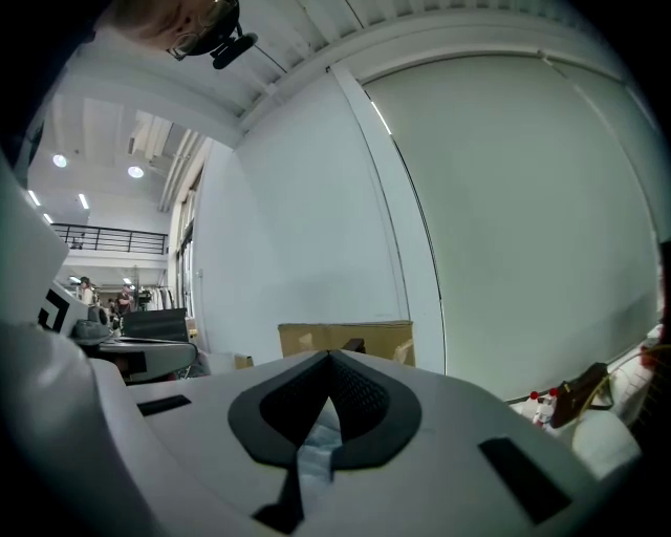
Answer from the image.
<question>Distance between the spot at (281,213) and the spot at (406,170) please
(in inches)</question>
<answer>Just about 25 inches.</answer>
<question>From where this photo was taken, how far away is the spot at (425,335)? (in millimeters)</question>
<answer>About 411 millimeters from the camera.</answer>
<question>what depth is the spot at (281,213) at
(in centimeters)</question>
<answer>I'd estimate 79 centimeters.</answer>
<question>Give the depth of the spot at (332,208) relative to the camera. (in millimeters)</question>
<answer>The spot at (332,208) sits about 634 millimeters away.</answer>
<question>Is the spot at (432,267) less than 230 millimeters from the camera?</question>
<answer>no</answer>
